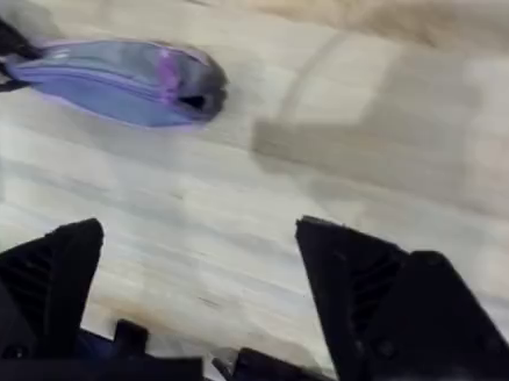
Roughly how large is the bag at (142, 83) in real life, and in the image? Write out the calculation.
True size ≈ 20.2 cm
Endpoints: (29, 83), (226, 83)
Size in the image = 226 - 29 = 197 px
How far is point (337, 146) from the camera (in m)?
0.435
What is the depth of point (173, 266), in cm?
53.6
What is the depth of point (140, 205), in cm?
52.3
